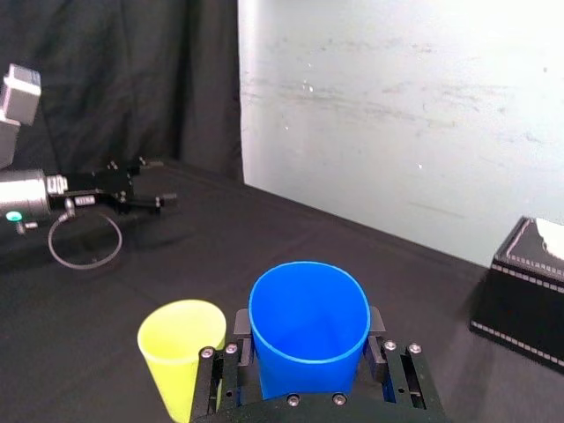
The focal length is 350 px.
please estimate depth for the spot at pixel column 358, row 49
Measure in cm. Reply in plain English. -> That's 77.6 cm.
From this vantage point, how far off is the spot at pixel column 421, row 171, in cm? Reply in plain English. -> It's roughly 76.2 cm from the lens.
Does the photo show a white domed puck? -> No.
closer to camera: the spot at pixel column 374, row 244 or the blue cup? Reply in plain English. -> The blue cup is closest.
